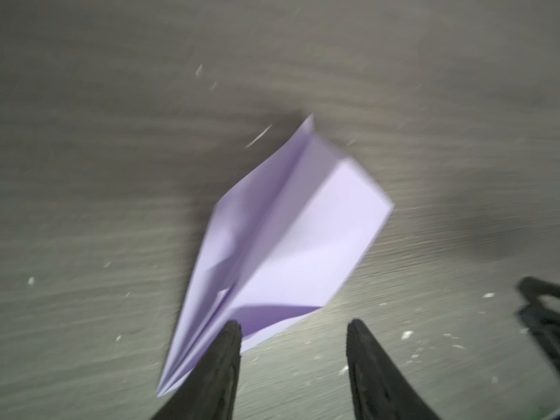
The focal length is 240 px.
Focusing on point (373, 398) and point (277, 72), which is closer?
point (373, 398)

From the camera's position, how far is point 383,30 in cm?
20.3

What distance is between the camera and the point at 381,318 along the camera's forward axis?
0.23 m

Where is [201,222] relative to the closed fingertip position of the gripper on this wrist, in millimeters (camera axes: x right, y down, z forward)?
(-59, -40, 75)

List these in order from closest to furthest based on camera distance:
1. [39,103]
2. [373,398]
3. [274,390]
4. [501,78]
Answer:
[373,398]
[39,103]
[274,390]
[501,78]

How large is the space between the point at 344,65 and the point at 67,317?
0.26 metres

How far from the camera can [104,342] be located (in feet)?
0.52

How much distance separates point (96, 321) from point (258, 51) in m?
0.20

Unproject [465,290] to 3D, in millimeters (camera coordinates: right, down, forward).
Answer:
(219, 89, 269)

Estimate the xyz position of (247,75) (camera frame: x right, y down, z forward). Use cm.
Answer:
(-2.3, -9.2, 17.0)

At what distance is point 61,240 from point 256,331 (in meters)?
0.14

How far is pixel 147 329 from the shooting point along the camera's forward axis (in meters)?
0.17

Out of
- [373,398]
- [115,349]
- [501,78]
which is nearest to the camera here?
[373,398]

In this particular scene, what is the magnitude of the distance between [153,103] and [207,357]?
0.15m

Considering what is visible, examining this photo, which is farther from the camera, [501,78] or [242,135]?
[501,78]

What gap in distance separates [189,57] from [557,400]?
66.8cm

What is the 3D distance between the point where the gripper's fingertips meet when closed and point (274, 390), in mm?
142

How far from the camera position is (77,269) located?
15.1 cm

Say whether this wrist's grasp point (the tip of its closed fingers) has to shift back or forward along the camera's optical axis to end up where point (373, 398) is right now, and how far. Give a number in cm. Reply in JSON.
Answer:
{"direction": "back", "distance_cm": 2.8}

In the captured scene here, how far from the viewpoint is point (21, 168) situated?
0.14m

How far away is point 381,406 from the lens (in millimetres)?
63

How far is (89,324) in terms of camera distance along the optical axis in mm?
156

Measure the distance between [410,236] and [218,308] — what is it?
19.2 centimetres

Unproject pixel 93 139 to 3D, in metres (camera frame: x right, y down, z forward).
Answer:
(-0.113, -0.040, 0.147)

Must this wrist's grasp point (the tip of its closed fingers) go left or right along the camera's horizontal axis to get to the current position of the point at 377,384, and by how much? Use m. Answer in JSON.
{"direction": "right", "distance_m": 0.023}

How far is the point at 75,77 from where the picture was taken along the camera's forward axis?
0.14 metres

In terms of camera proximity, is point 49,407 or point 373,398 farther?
point 49,407
